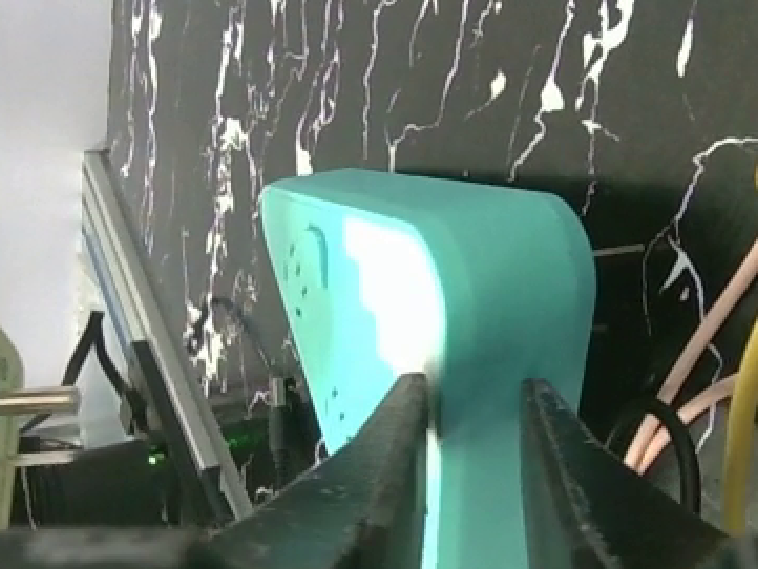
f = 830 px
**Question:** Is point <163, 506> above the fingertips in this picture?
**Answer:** No.

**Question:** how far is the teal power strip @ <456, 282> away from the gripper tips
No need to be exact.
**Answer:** 1 inch.

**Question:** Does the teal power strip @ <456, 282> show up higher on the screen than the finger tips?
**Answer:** Yes.

